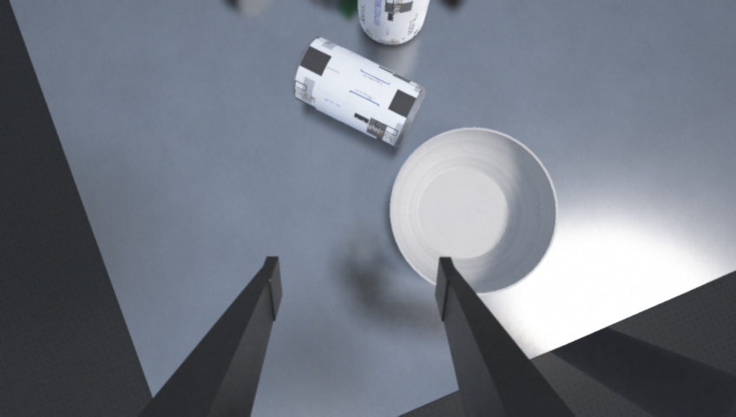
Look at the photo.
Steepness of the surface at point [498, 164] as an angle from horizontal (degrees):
41
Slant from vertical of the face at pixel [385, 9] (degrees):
0
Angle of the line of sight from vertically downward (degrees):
4
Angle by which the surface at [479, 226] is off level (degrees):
0
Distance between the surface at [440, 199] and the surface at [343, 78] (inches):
6
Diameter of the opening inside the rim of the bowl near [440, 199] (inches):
6
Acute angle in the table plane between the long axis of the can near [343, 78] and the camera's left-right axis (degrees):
27
